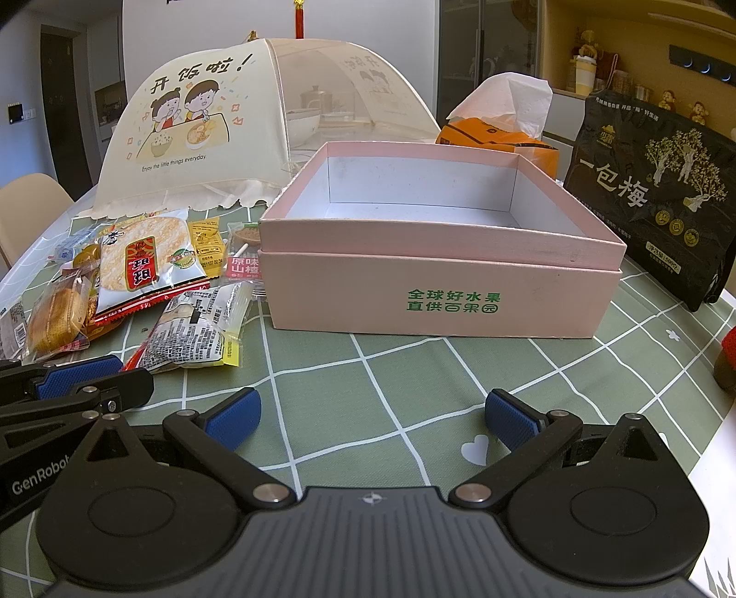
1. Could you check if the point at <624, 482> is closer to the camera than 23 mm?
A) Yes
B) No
B) No
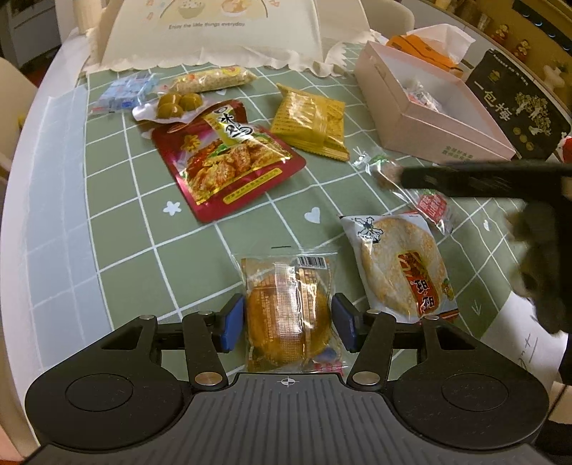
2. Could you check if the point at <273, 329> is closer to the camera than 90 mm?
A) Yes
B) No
B) No
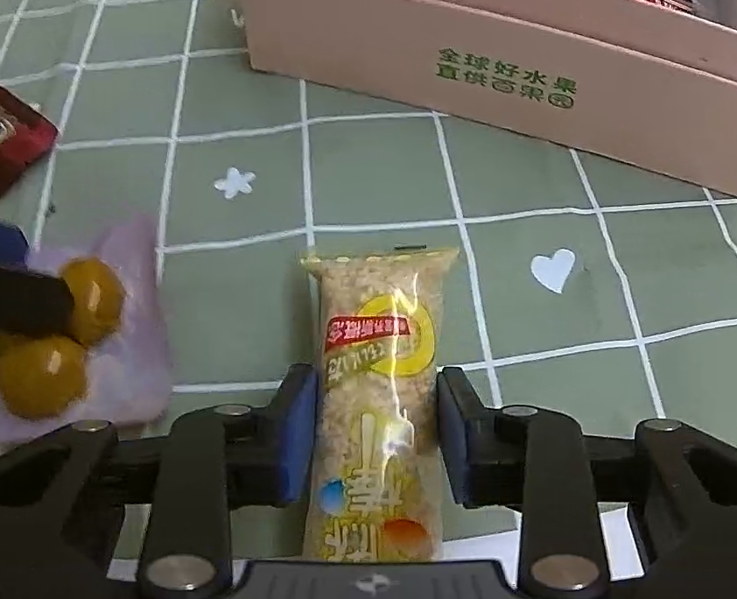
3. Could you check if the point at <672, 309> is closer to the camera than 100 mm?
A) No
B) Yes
A) No
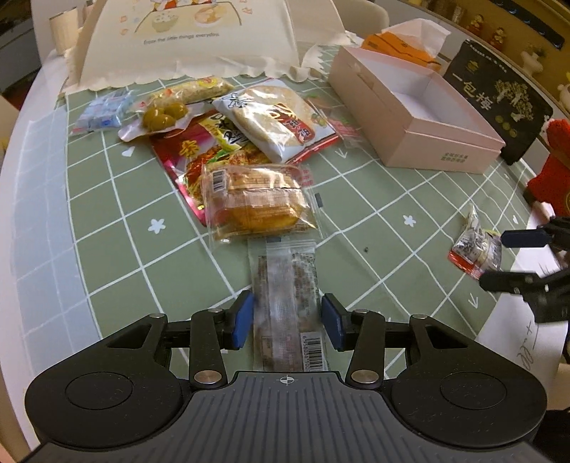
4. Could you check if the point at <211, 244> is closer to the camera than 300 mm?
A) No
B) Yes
B) Yes
